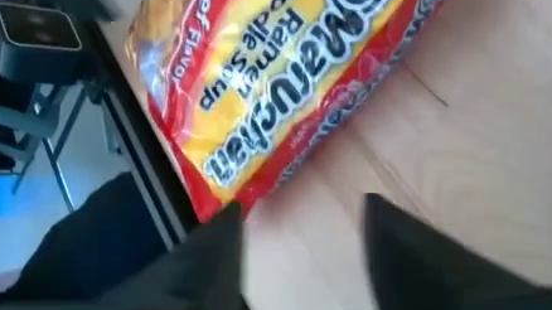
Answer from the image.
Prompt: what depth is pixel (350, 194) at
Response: 14.8 centimeters

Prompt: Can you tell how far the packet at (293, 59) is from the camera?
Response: 12.6 centimeters

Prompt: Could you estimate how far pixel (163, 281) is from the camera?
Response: 6.2 centimeters

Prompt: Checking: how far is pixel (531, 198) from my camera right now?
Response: 11.2 centimeters

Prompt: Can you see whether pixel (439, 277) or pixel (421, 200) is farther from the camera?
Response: pixel (421, 200)

